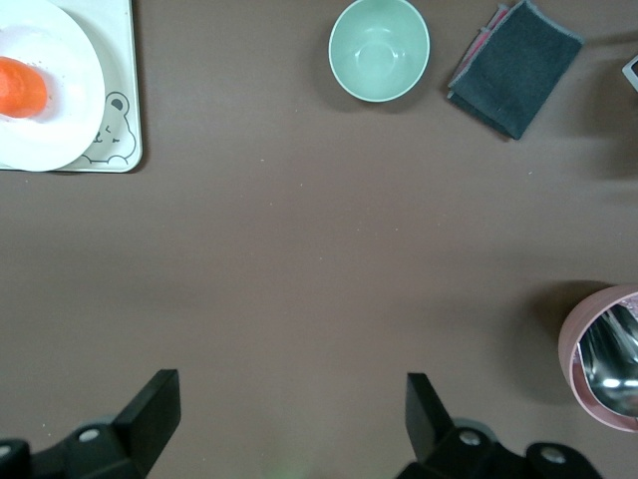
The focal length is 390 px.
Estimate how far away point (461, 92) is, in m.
0.49
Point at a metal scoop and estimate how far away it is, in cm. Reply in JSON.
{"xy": [608, 346], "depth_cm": 50.6}
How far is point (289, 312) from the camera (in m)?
0.59
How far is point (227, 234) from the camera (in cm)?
57.5
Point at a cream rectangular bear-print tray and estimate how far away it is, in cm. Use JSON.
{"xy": [114, 152], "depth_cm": 55.6}
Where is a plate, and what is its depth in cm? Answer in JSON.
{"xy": [41, 35], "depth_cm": 53.3}
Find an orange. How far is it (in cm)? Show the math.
Pixel: (23, 89)
Edge pixels: (23, 64), (23, 117)
Span in the image = 117 − 64 = 53 px
Real span ≈ 6.8 cm
Depth = focal length × real span / span in the image = 390 × 6.8 / 53 = 50.0 cm
